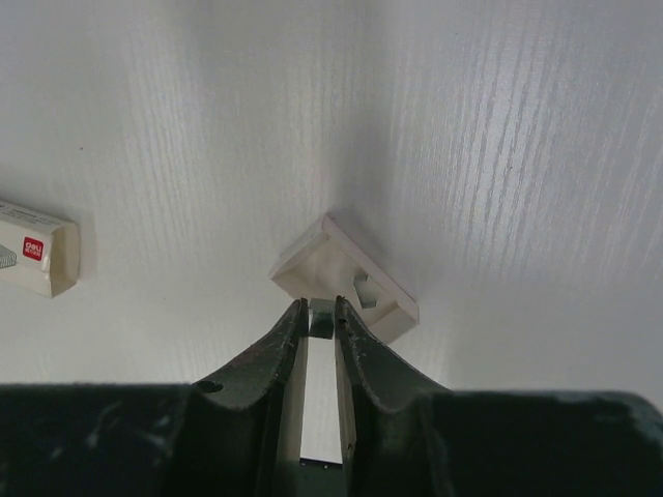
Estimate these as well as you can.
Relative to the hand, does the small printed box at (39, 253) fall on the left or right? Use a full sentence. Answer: To center on the small printed box, the arm must translate left.
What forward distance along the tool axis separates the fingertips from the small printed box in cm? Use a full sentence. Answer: Projected onto the approach axis, the distance from the fingertips to the small printed box comes to 2.5 centimetres.
